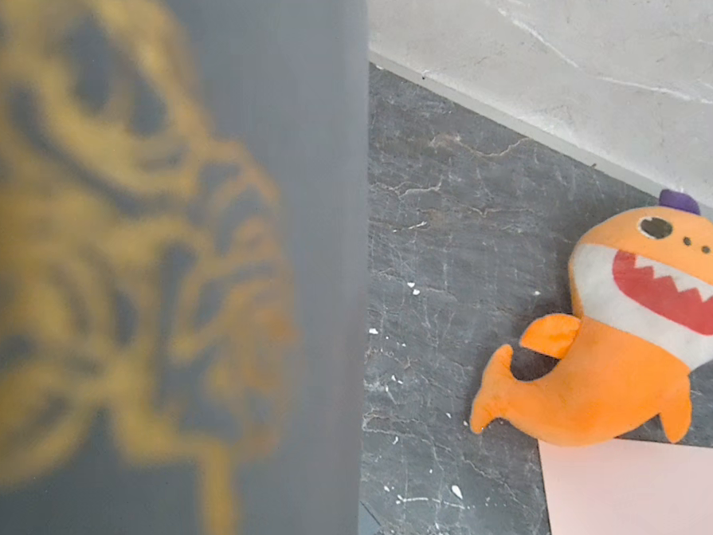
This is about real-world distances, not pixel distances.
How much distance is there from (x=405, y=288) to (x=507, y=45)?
25.2cm

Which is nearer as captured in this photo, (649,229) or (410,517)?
(410,517)

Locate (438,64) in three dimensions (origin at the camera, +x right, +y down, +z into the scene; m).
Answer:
(0.081, -0.196, 0.573)

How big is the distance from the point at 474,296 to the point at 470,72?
236 mm

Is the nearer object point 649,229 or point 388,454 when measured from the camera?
point 388,454

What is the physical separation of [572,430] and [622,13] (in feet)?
1.07

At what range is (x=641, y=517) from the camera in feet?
1.32

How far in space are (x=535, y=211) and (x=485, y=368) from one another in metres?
0.16

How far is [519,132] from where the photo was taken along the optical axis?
55.6 centimetres

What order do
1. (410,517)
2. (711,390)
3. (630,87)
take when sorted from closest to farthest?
(410,517)
(711,390)
(630,87)

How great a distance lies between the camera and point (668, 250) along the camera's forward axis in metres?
0.40

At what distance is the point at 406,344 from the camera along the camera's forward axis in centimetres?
42.3

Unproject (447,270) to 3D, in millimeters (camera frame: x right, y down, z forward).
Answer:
(73, 3, 463)

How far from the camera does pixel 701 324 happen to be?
1.265ft

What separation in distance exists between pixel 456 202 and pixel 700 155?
0.807 feet

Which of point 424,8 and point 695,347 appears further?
point 424,8

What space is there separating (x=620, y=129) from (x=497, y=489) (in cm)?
35.6

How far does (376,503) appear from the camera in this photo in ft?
1.19

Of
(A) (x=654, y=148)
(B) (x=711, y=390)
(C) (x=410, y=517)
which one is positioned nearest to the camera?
(C) (x=410, y=517)

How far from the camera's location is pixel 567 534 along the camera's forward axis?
0.38 meters

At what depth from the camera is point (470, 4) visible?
516 millimetres

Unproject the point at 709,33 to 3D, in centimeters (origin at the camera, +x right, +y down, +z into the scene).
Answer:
(28.1, -17.5, 46.7)

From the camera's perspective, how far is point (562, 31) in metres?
0.51
